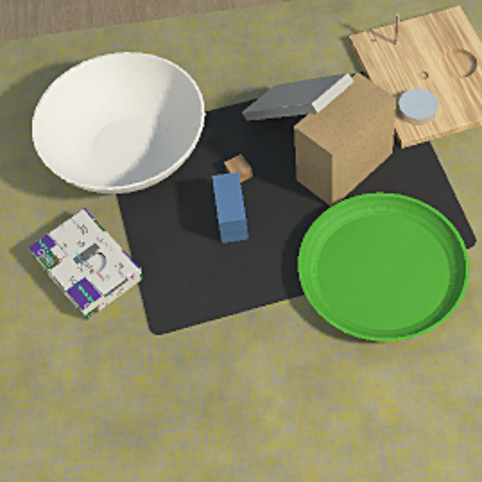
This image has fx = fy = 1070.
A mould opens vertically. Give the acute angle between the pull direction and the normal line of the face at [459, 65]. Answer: 1 degree
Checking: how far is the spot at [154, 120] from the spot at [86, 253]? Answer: 195 millimeters
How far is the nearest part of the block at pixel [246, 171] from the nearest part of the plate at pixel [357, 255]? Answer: 98 millimeters
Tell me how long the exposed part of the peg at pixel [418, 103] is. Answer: 12 millimeters
